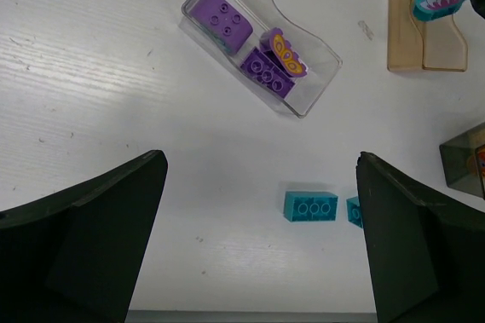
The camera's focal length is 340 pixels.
[request] How far is the small teal brick at column 304, row 206 from where the picture was taken? (in mm) Use a full sentence.
[reply] Judging by eye, the small teal brick at column 304, row 206 is 404 mm from the camera.
[request] Let me check the distance from the small teal brick at column 304, row 206 to the purple brick at column 215, row 14. (in mm) Use a full sentence.
[reply] The distance separating the small teal brick at column 304, row 206 and the purple brick at column 215, row 14 is roughly 240 mm.
[request] To pick up the small teal brick at column 304, row 206, how wide is it across? (in mm) Use a full sentence.
[reply] To fit around the small teal brick at column 304, row 206, the fingers should spread 36 mm.
